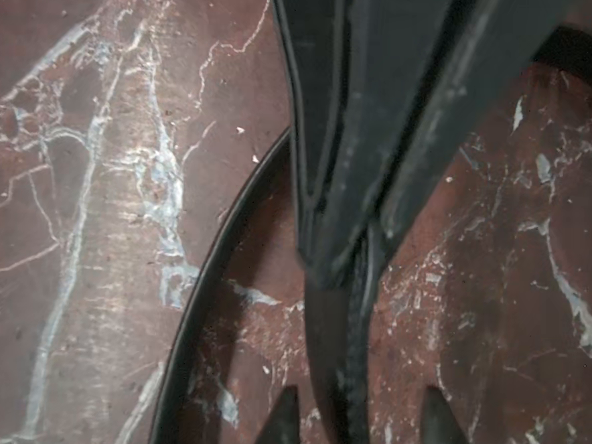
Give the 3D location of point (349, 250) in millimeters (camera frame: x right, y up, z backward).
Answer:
(10, -4, -82)

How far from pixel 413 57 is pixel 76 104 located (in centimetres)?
20.5

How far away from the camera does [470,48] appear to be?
0.204 ft

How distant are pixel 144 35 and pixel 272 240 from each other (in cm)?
11.3

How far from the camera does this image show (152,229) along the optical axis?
221 mm

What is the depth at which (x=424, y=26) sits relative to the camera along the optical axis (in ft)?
0.193

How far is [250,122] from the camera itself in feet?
0.718

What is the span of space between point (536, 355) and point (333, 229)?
0.175 metres

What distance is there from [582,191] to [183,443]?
21.3cm

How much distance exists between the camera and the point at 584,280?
0.673ft

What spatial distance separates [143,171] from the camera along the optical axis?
0.222m

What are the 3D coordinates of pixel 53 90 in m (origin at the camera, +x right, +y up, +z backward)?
(-0.113, 0.060, -0.226)

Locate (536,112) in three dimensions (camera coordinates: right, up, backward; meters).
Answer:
(0.121, 0.051, -0.208)

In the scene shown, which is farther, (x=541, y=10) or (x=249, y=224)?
(x=249, y=224)

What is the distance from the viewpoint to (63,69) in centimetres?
22.6

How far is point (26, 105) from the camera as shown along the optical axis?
227mm

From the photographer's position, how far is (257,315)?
0.217 m

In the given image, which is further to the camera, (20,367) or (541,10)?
(20,367)

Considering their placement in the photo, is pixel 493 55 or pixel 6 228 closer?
pixel 493 55

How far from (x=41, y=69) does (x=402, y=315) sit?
7.98 inches

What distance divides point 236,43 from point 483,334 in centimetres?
17.6
